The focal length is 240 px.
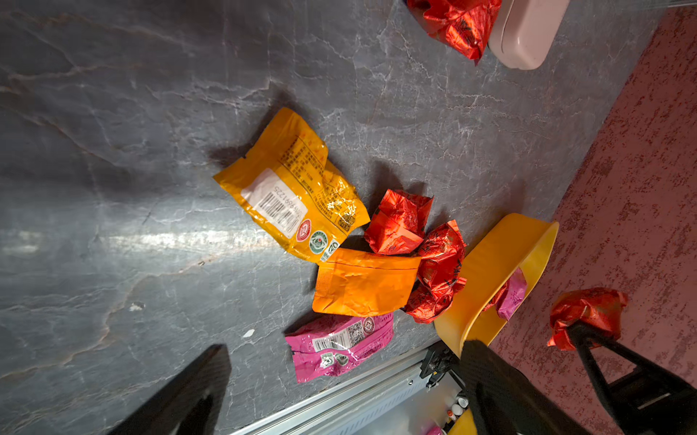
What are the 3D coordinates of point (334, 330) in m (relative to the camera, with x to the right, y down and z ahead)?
(-0.010, 0.096, 0.217)

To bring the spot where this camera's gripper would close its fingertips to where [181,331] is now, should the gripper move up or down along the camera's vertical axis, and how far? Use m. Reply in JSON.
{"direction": "down", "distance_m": 0.022}

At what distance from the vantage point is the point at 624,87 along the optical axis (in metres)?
0.562

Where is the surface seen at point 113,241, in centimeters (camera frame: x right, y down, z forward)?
(-11.7, 1.2, 12.3)

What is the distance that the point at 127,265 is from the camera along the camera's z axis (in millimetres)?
131

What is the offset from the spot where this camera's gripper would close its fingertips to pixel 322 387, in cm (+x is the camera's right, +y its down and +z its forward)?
(-2.7, 14.1, 19.5)

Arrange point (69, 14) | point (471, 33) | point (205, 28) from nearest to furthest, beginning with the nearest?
1. point (69, 14)
2. point (205, 28)
3. point (471, 33)

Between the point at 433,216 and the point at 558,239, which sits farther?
the point at 558,239

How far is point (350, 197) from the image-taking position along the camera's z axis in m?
0.172

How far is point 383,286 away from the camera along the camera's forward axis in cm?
22.7

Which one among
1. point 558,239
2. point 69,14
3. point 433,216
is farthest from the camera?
point 558,239

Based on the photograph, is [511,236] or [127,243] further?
[511,236]

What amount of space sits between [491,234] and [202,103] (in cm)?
40.3

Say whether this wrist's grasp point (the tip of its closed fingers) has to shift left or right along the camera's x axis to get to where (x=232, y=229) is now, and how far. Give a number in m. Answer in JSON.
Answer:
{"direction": "left", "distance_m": 0.072}

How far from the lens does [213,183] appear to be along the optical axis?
5.50 inches

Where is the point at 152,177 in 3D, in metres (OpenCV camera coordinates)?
(-0.097, -0.018, 0.122)

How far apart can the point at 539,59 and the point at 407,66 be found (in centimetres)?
14.9

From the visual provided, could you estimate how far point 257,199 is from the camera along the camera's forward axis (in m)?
0.126

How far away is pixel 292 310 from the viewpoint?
21.4 cm

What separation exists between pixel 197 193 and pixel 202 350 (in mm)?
112

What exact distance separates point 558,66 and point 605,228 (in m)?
0.464

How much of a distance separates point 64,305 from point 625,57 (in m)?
0.813

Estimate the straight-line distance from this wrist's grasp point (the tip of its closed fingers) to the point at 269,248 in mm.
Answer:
102

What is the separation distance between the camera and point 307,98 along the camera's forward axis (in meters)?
0.151

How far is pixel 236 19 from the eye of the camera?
118 mm

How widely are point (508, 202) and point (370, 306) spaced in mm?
326

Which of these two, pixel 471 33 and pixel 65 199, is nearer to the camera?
pixel 65 199
